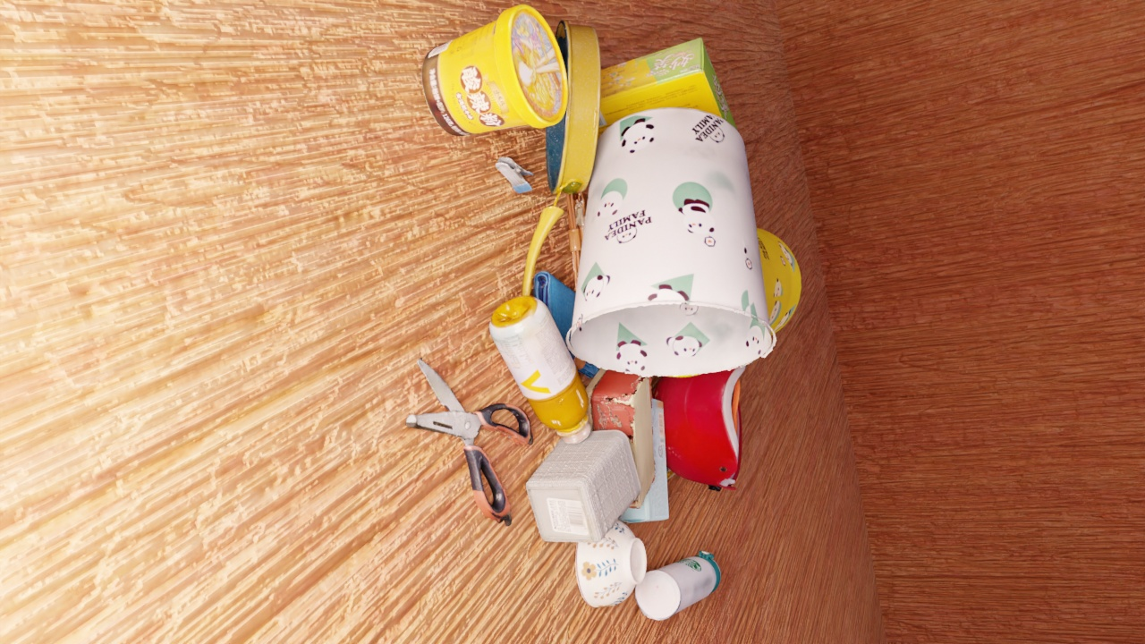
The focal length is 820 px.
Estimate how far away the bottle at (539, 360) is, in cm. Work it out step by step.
Opposite edges: (509, 299), (580, 442)
True size across the view: about 17.8 cm
Size in pixels = sqrt((580 - 509)^2 + (442 - 299)^2) = 160 px
Distance = focal length * true size / size in pixels = 820 * 17.8 / 160 = 91.2 cm
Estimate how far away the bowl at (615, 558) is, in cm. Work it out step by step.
Opposite edges: (616, 521), (616, 605)
True size across the view: about 10.5 cm
Size in pixels = 605 - 521 = 84 px
Distance = focal length * true size / size in pixels = 820 * 10.5 / 84 = 102.5 cm
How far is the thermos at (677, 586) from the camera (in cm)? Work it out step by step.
Opposite edges: (636, 602), (720, 571)
True size across the view: about 13.4 cm
Size in pixels = sqrt((720 - 636)^2 + (602 - 571)^2) = 90 px
Distance = focal length * true size / size in pixels = 820 * 13.4 / 90 = 122.1 cm
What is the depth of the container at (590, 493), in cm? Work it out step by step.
Opposite edges: (525, 485), (640, 485)
True size across the view: about 13.2 cm
Size in pixels = 640 - 525 = 115 px
Distance = focal length * true size / size in pixels = 820 * 13.2 / 115 = 94.1 cm
